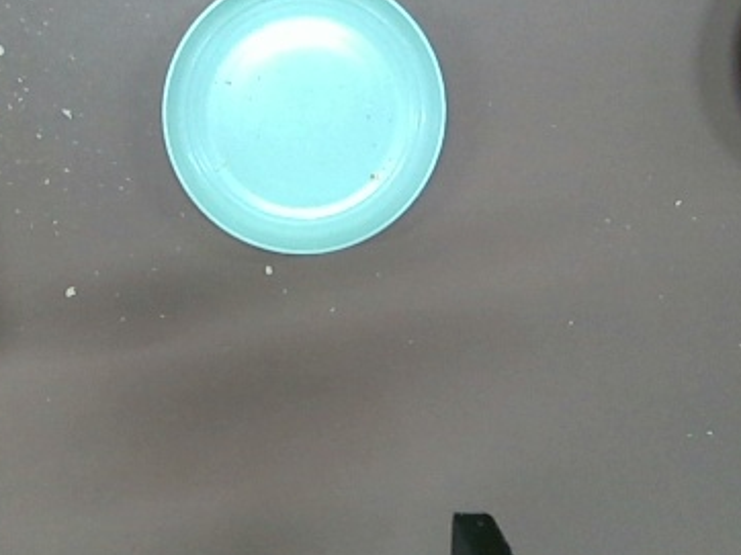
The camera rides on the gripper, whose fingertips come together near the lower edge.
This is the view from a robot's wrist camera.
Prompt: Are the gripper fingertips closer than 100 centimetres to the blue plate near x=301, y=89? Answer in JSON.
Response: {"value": true}

